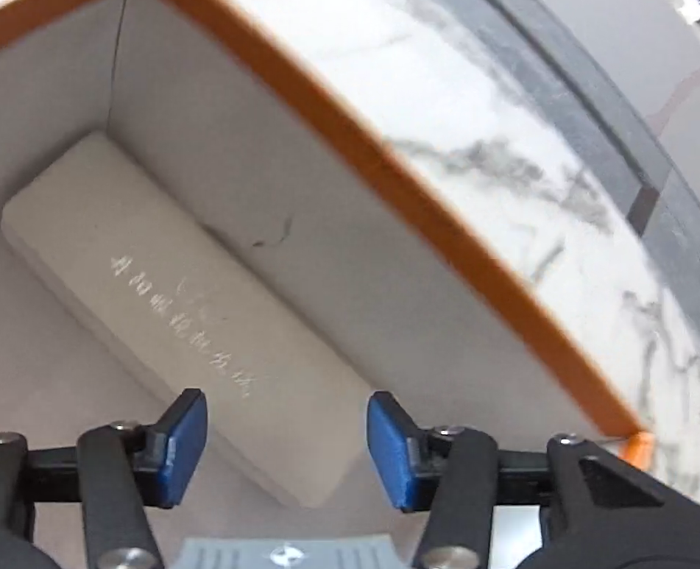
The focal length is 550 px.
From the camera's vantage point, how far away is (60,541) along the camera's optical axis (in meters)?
0.174

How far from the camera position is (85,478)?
72mm

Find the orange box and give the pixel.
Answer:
[372,160]

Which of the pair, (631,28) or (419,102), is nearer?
(419,102)

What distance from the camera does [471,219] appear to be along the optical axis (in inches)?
13.28

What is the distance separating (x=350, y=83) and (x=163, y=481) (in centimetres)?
29.6

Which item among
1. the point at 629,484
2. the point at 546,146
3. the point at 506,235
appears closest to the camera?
the point at 629,484

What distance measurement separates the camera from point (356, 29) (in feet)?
1.169

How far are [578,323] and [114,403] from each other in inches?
11.40

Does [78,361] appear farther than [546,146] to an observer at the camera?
No

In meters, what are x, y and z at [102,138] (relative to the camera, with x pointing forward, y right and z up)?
(0.213, -0.105, 0.063)

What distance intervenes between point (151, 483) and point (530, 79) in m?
1.280

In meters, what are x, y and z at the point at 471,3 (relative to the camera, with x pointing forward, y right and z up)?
(1.188, 0.307, 0.671)

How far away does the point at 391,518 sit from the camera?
0.779 ft

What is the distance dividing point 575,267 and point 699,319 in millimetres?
1093

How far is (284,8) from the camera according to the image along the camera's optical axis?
1.096 feet

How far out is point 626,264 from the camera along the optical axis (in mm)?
402

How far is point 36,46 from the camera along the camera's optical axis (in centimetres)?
14.5

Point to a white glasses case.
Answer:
(181,319)
